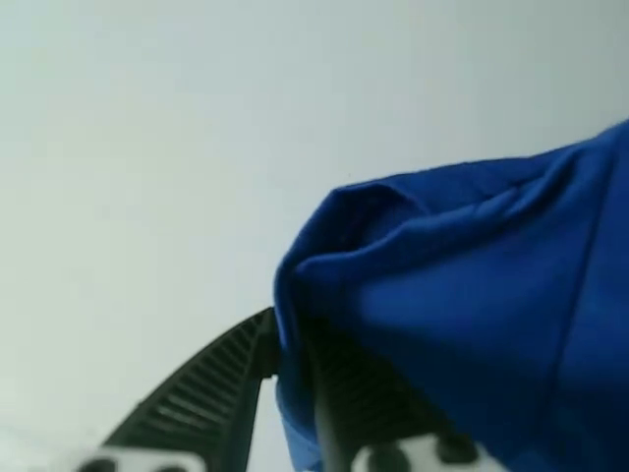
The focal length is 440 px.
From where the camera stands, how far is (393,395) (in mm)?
92

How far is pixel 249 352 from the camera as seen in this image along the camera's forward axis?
10.7 cm

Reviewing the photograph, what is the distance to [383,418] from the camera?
0.280ft

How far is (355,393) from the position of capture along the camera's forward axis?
0.307ft

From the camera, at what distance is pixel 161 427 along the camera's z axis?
0.270ft

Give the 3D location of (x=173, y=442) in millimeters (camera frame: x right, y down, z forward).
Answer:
(-25, 36, 79)

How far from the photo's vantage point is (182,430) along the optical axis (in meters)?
0.082

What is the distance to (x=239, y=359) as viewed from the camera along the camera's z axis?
10.4 centimetres

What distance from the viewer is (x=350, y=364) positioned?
10.5 cm

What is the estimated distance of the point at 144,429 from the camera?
0.271ft
